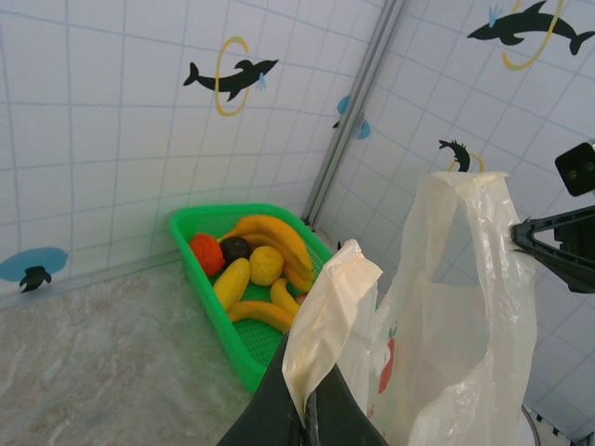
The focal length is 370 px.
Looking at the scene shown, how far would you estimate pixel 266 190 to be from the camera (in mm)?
831

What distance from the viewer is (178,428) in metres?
0.44

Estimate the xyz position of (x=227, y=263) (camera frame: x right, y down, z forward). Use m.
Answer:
(-0.128, 0.071, 0.674)

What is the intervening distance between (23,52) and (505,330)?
543mm

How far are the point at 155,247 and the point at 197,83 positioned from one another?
318 millimetres

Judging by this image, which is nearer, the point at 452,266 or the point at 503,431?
the point at 503,431

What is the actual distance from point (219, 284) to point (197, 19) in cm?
39.8

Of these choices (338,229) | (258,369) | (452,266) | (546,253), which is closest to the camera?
(546,253)

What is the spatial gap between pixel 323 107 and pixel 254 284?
40.9 centimetres

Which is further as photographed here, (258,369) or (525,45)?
(525,45)

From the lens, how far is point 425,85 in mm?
749

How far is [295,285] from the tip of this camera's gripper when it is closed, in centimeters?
59.4

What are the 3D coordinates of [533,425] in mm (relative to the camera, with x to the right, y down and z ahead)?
(394, 333, 599)

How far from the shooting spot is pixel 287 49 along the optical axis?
25.19 inches

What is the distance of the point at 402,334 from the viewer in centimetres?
30.6

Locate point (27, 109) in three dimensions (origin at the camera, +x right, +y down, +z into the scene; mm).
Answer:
(-317, -136, 425)

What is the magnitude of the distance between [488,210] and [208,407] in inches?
16.30

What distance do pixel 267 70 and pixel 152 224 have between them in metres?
0.34

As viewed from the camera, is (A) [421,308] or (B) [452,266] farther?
(B) [452,266]

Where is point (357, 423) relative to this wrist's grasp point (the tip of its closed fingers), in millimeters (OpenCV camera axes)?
(8, -3, -41)

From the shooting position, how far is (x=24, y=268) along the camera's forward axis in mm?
534

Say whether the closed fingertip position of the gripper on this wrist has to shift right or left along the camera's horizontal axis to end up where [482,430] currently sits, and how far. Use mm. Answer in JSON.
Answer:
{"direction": "right", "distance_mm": 130}

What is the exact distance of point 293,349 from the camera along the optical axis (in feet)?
0.26

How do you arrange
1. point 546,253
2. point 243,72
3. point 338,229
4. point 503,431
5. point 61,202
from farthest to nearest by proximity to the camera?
point 338,229
point 243,72
point 61,202
point 546,253
point 503,431

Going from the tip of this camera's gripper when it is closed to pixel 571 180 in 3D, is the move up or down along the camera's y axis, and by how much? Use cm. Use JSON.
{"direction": "up", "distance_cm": 7.3}

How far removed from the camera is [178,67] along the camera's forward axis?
52.4 cm

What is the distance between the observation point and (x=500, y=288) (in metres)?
0.28
